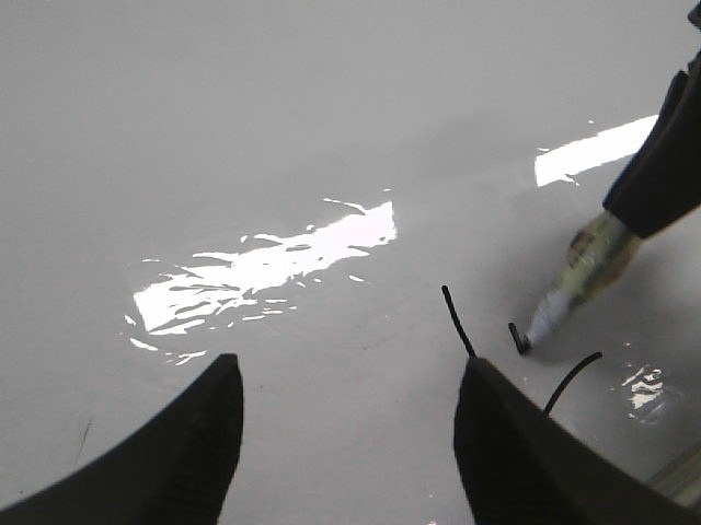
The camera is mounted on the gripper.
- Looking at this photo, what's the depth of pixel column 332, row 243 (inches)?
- The distance from the camera to pixel column 332, row 243 is 10.7in.
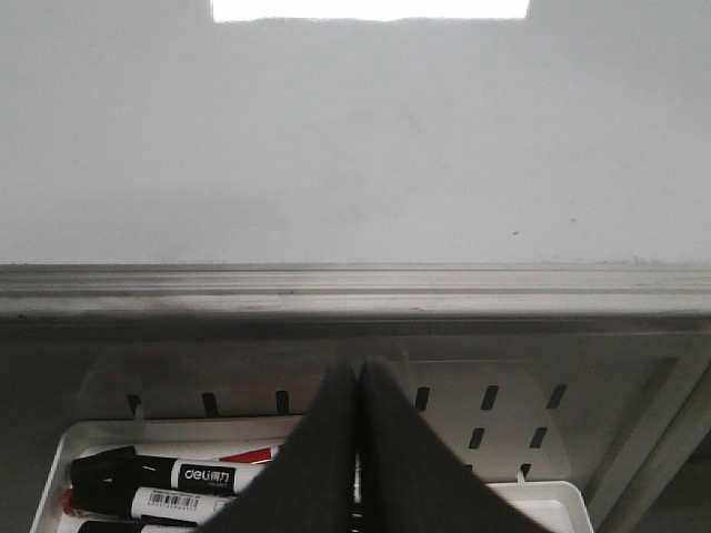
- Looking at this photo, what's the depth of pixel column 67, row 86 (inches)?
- The distance from the camera to pixel column 67, row 86 is 7.8in.
